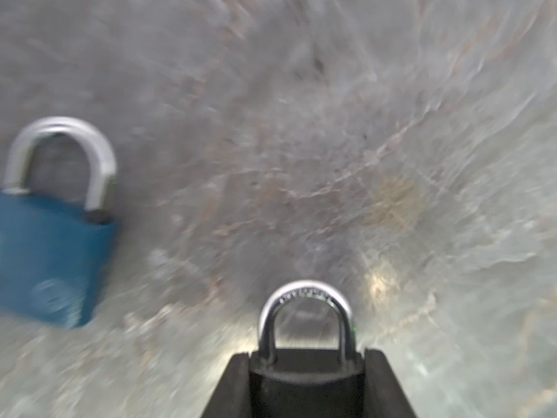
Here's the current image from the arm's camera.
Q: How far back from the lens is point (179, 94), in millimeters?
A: 110 millimeters
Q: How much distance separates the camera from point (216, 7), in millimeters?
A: 104 millimeters
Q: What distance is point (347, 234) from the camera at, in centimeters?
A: 11.6 centimeters
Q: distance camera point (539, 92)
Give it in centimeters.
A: 10.3 centimeters
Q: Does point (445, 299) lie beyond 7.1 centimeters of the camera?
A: yes
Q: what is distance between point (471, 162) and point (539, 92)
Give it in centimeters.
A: 3.1 centimeters
